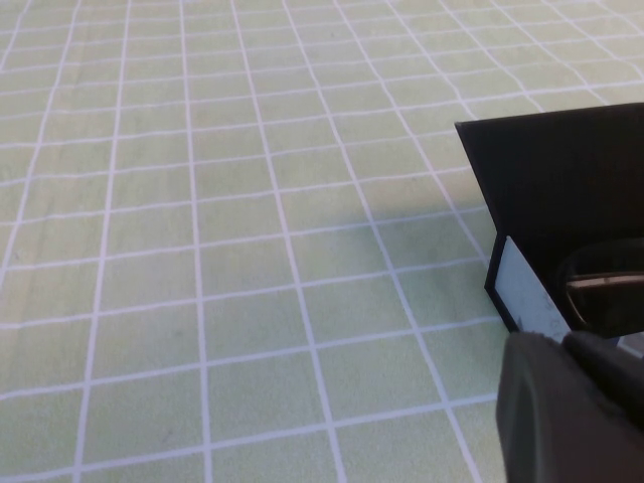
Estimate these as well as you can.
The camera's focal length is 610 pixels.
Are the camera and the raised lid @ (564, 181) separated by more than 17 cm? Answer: Yes.
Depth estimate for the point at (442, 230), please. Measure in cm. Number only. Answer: 34.0
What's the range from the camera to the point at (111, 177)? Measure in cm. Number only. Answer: 38.2
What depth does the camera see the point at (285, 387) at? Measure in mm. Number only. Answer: 264
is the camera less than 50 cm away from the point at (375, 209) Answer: Yes.
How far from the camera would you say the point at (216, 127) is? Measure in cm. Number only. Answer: 42.5
